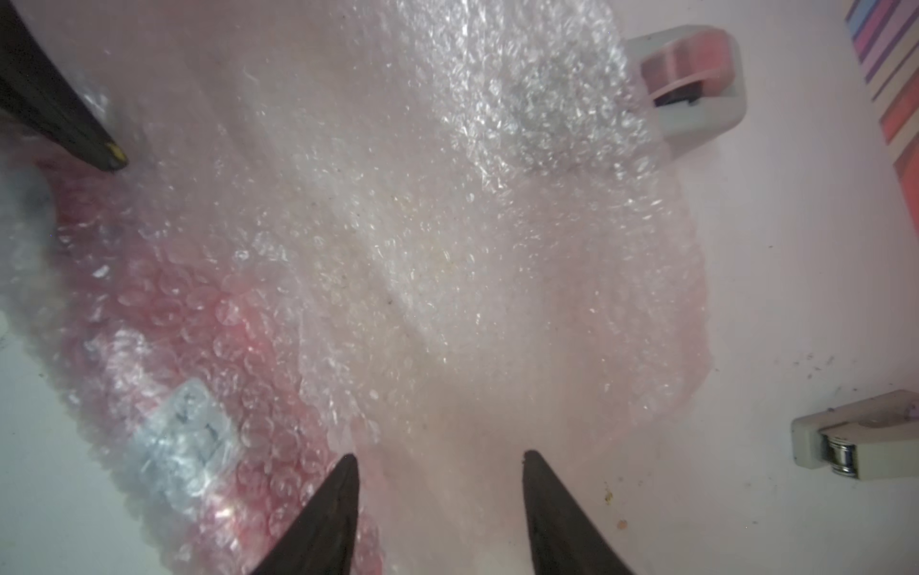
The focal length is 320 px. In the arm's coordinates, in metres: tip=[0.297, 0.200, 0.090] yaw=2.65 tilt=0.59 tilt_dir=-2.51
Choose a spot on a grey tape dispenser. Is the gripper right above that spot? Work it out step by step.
Grey tape dispenser: at (691, 79)
Going straight down, the gripper lands at: (406, 397)
Error right in the image ≈ 0.134 m
Error up in the image ≈ 0.154 m
Image right, in the arm's axes = (cos(yaw), sin(yaw)) = (cos(2.65), sin(2.65)) = (-0.882, 0.472)
Image up, in the arm's axes = (-sin(yaw), cos(yaw)) = (-0.472, -0.882)
Move = error right * image right + error up * image up = 0.134 * (-0.882, 0.472) + 0.154 * (-0.472, -0.882) = (-0.191, -0.073) m
New position = tip + move = (0.297, 0.200) + (-0.191, -0.073) = (0.106, 0.127) m
Length of the move = sqrt((-0.191)^2 + (-0.073)^2) = 0.204 m
Lined up (within 0.02 m)? 0.204 >= 0.02, so no
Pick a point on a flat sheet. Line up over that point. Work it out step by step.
Flat sheet: at (447, 247)
Going straight down, the gripper lands at: (406, 397)
Error right in the image ≈ 0.022 m
Error up in the image ≈ 0.076 m
Image right, in the arm's axes = (cos(yaw), sin(yaw)) = (cos(2.65), sin(2.65)) = (-0.882, 0.472)
Image up, in the arm's axes = (-sin(yaw), cos(yaw)) = (-0.472, -0.882)
Move = error right * image right + error up * image up = 0.022 * (-0.882, 0.472) + 0.076 * (-0.472, -0.882) = (-0.055, -0.057) m
New position = tip + move = (0.297, 0.200) + (-0.055, -0.057) = (0.242, 0.143) m
Length of the move = sqrt((-0.055)^2 + (-0.057)^2) = 0.079 m
Already lined up (within 0.02 m)? 0.079 >= 0.02, so no
